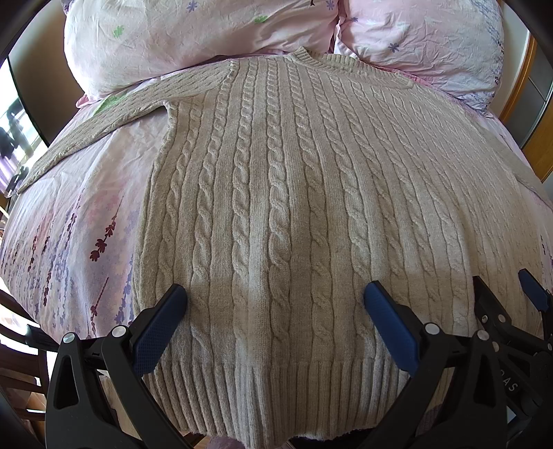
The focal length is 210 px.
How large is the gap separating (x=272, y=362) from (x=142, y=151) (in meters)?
0.207

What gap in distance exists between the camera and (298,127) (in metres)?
0.170

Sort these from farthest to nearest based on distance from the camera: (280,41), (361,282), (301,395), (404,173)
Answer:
(280,41), (404,173), (361,282), (301,395)

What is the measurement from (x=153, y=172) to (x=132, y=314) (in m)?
0.103

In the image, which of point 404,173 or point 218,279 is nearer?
point 218,279

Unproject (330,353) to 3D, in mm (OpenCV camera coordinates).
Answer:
(28, 64, 91)

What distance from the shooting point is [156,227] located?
0.119m

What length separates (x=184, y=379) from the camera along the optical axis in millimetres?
82

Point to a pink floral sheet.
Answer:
[69,242]

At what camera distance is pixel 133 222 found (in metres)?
0.134

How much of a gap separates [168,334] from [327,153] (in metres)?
0.154

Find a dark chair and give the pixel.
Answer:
[21,363]

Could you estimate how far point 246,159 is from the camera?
5.81 inches

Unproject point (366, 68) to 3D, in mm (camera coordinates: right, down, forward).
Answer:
(155, -269, 270)

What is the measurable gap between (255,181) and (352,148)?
85 millimetres

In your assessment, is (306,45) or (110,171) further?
(306,45)

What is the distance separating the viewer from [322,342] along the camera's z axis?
0.093 m

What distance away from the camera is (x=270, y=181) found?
136mm

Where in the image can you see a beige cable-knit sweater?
[277,193]

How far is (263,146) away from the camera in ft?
0.509
